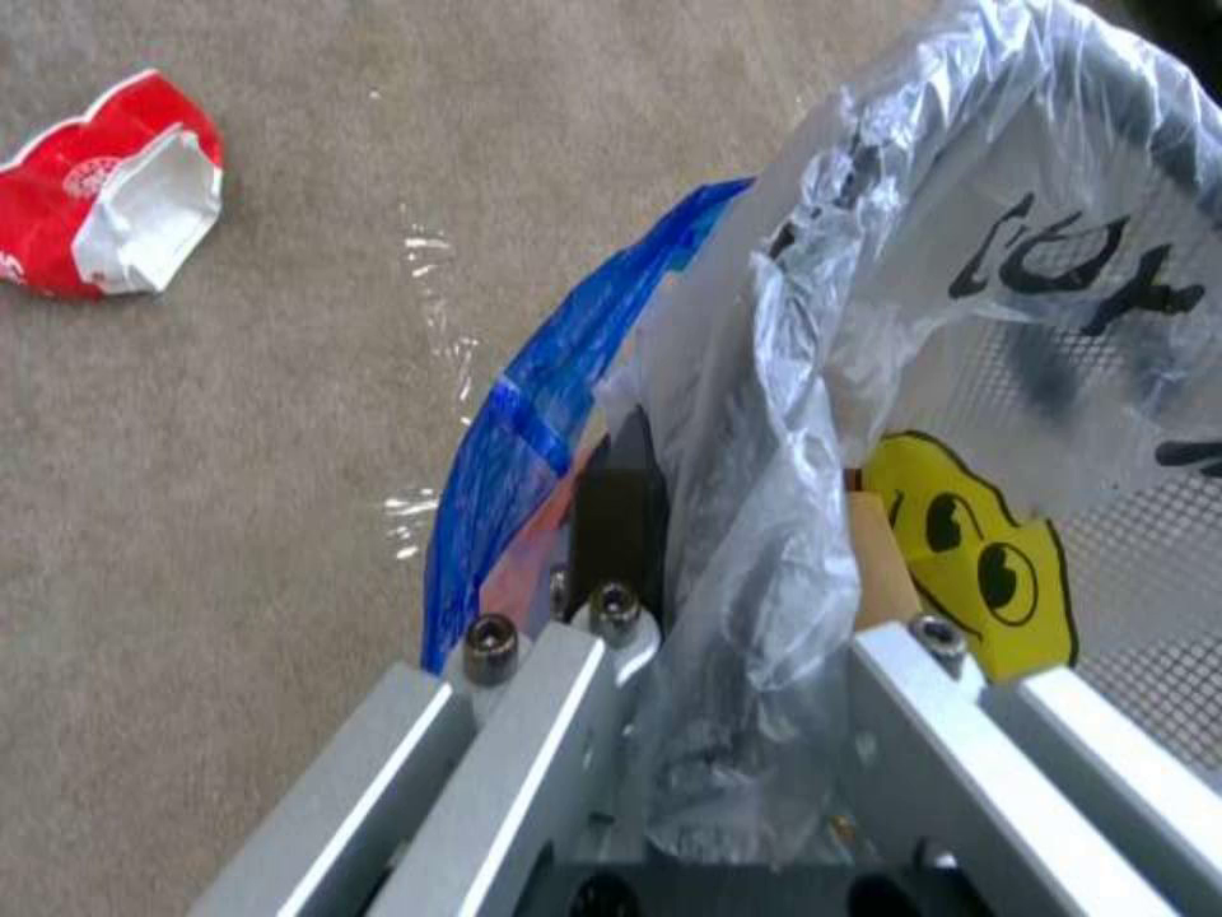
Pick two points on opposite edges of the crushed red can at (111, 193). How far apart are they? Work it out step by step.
Physical size ≈ 12.3 cm
Edges: (111, 88), (111, 293)
Size in the image = 293 - 88 = 205 px
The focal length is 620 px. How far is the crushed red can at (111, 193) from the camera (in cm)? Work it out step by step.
Depth = focal length × physical size / size in the image = 620 × 12.3 / 205 = 37.2 cm
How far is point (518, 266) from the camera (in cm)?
54.4
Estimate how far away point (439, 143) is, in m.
0.55
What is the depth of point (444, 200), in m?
0.53
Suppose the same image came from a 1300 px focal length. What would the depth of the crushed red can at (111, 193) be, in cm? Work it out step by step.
Depth = focal length × physical size / size in the image = 1300 × 12.3 / 205 = 78.0 cm
